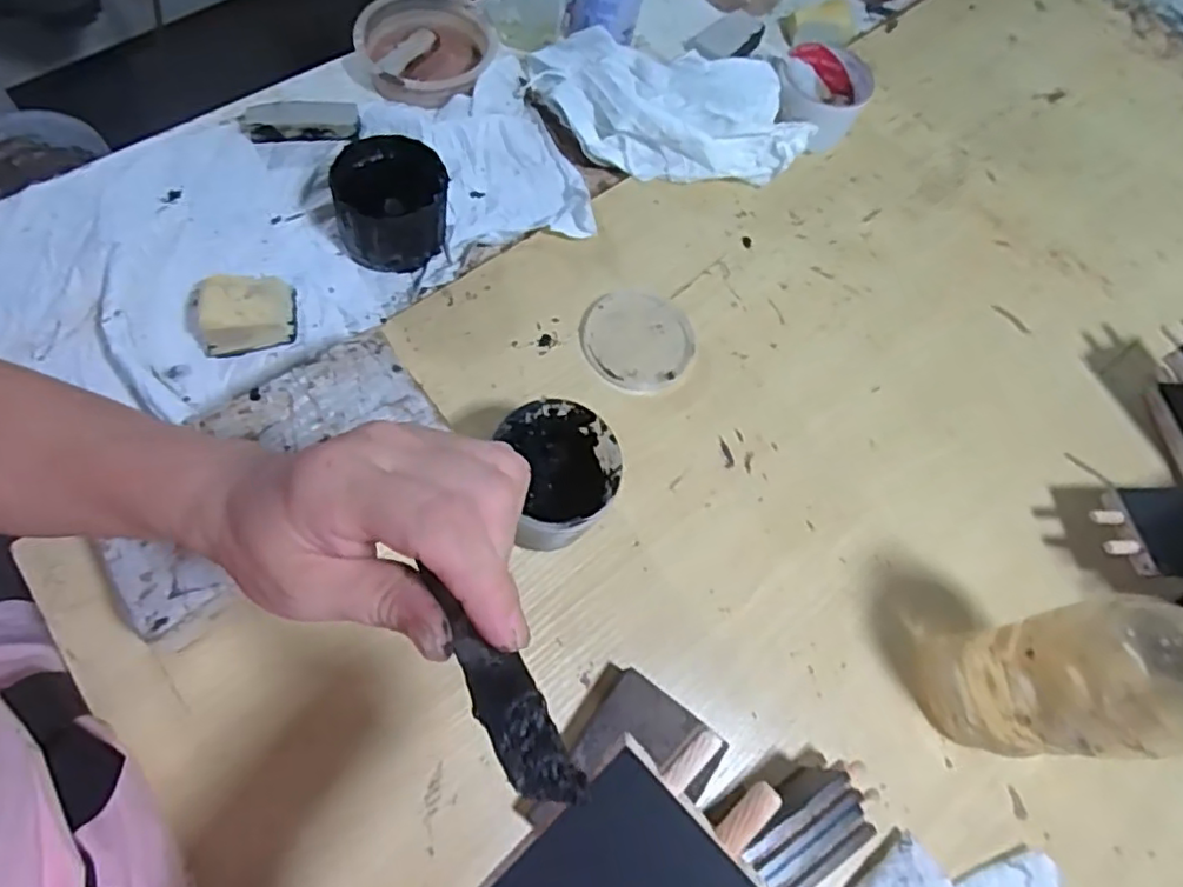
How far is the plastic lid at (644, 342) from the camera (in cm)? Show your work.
Edge pixels: (579, 342), (695, 342)
Actual span ≈ 8.9 cm
Apparent span = 695 - 579 = 116 px
Focal length ≈ 730 px
Distance = focal length · actual span / apparent span = 730 · 8.9 / 116 = 56.0 cm
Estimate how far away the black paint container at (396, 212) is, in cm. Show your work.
Edge pixels: (388, 135), (388, 273)
Actual span ≈ 10.9 cm
Apparent span = 273 - 135 = 138 px
Distance = focal length · actual span / apparent span = 730 · 10.9 / 138 = 57.7 cm
